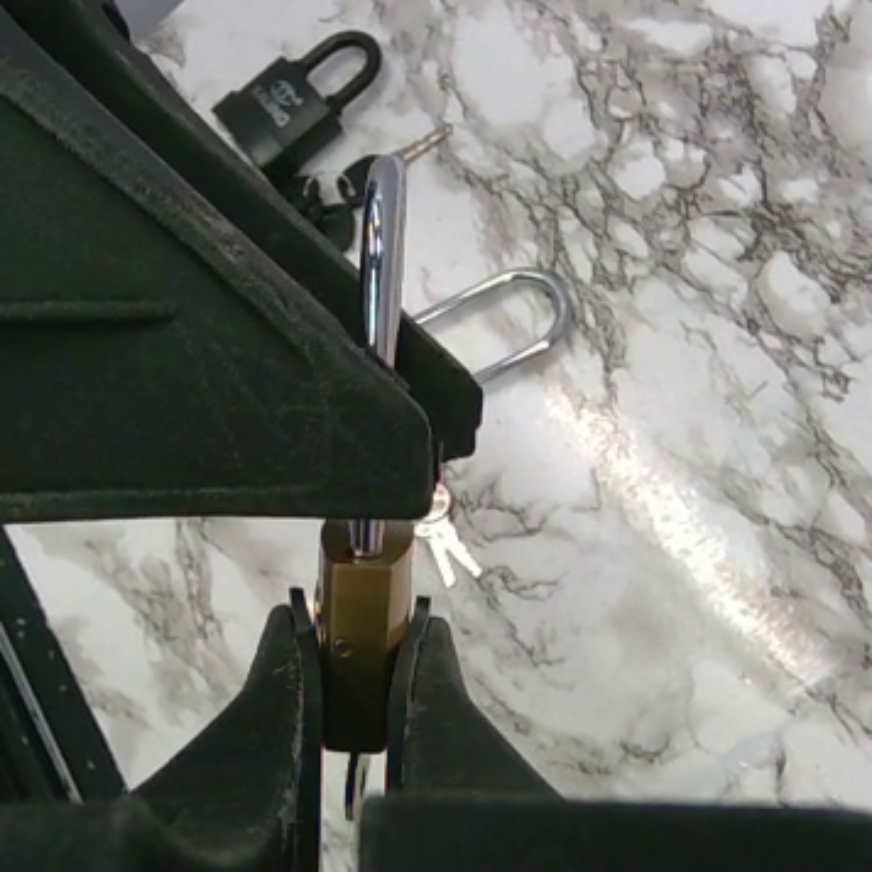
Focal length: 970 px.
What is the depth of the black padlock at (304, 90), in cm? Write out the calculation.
True size ≈ 5.1 cm
Edge pixels: (276, 58), (340, 130)
Size in pixels = √((340 - 276)² + (130 - 58)²) = 96 px
Distance = focal length · true size / size in pixels = 970 · 5.1 / 96 = 51.5 cm
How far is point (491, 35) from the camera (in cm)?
48.0
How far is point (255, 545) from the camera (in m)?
0.457
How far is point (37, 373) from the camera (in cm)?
11.2
